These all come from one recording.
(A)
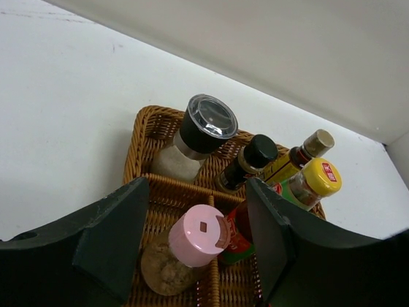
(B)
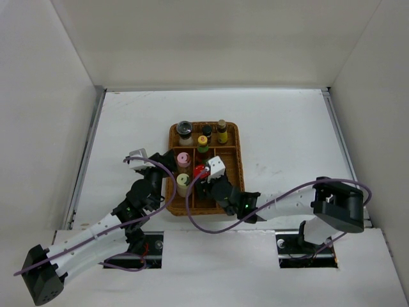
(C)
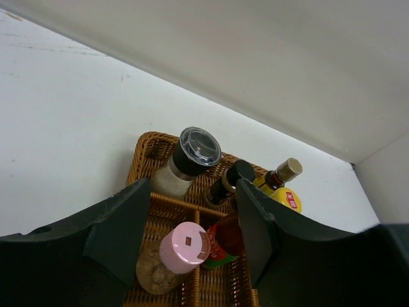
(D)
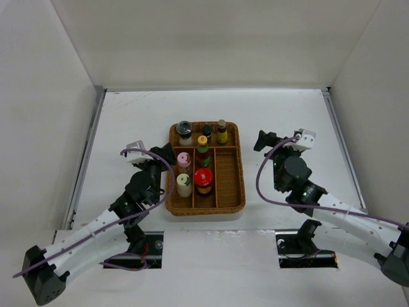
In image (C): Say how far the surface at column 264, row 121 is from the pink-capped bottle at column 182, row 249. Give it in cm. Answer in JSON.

{"answer_cm": 58}

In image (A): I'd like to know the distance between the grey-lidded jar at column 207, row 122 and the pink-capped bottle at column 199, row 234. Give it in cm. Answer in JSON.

{"answer_cm": 12}

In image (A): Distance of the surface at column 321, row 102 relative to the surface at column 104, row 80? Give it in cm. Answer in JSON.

{"answer_cm": 57}

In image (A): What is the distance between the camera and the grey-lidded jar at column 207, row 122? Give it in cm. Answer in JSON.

{"answer_cm": 30}

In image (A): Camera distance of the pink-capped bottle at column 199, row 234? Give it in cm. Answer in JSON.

{"answer_cm": 24}

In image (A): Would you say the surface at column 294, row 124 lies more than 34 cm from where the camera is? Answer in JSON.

{"answer": true}

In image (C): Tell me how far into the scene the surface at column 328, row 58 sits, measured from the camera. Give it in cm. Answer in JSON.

{"answer_cm": 61}

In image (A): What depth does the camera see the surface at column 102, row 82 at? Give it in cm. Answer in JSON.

{"answer_cm": 46}

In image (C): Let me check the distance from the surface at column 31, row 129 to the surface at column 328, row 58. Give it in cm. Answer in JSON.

{"answer_cm": 65}

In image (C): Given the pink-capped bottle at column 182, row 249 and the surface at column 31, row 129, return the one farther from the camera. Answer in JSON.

{"answer": "surface at column 31, row 129"}

